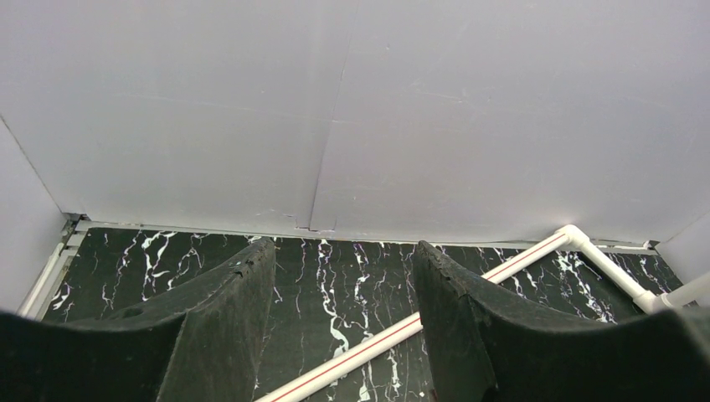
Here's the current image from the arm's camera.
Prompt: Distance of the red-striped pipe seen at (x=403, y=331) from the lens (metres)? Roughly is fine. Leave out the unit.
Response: 0.52

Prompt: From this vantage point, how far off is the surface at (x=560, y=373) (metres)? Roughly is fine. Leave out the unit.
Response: 0.05

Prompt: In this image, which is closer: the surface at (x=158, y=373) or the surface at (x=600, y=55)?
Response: surface at (x=158, y=373)

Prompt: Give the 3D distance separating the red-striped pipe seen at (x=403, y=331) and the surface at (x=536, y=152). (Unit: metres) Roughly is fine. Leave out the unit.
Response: 0.34

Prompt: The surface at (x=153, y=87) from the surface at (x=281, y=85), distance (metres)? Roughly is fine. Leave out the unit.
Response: 0.15

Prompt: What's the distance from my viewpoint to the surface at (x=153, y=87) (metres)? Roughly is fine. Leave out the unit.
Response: 0.43

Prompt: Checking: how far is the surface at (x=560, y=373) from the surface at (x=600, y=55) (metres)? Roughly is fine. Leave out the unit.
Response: 0.53

